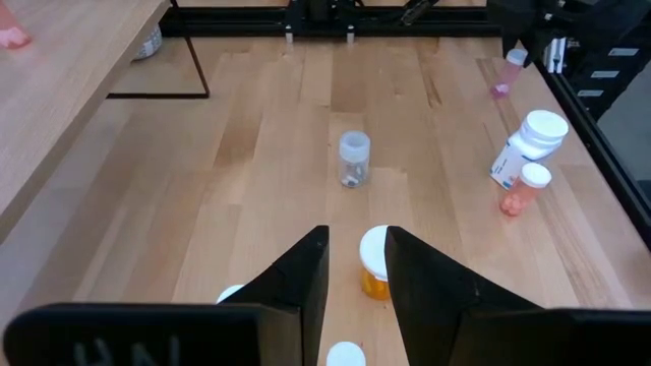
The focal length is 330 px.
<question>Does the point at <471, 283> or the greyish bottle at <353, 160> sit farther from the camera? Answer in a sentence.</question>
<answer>Ranking the point at <471, 283> and the greyish bottle at <353, 160> by depth, the farther comes out as the greyish bottle at <353, 160>.</answer>
